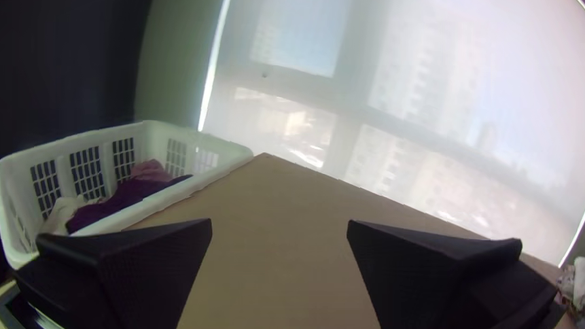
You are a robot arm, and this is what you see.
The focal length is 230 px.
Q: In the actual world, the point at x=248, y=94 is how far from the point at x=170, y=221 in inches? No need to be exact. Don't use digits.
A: twenty-six inches
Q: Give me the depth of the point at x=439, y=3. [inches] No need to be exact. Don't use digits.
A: twenty inches
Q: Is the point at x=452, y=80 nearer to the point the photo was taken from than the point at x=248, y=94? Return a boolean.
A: true
